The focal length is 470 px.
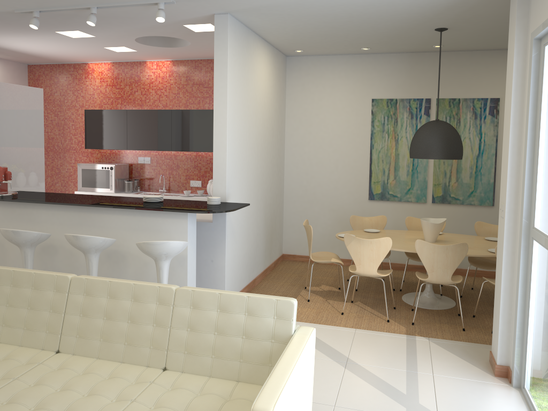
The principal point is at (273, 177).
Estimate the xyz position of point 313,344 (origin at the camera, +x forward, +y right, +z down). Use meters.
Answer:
(2.86, 0.24, 1.01)

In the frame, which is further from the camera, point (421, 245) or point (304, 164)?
point (304, 164)

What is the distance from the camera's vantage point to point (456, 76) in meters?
6.68

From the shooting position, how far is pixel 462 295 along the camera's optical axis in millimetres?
5918

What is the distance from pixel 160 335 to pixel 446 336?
2983mm

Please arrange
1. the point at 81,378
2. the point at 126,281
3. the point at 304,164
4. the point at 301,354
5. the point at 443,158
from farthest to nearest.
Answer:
the point at 304,164 > the point at 443,158 > the point at 126,281 > the point at 81,378 > the point at 301,354

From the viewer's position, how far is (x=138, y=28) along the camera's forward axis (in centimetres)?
567

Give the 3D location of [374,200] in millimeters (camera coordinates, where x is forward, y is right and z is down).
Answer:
(7081, 1500, 342)

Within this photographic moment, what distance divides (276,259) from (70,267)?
3.13 metres

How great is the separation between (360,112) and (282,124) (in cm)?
118

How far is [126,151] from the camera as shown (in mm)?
8179

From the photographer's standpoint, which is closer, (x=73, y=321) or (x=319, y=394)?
(x=73, y=321)

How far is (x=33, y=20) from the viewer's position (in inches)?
193

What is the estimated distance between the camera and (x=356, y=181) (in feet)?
23.5

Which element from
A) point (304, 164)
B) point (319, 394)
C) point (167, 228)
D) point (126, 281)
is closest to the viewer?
point (126, 281)

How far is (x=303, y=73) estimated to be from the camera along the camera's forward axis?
7.26m

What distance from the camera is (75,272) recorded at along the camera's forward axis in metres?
4.90

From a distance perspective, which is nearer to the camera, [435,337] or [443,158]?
[435,337]

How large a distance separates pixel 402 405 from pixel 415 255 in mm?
2921

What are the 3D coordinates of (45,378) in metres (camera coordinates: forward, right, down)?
(2.80, -1.35, 1.19)

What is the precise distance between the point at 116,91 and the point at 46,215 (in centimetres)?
373

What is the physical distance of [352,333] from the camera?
15.3 ft

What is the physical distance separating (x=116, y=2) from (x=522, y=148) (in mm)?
3884
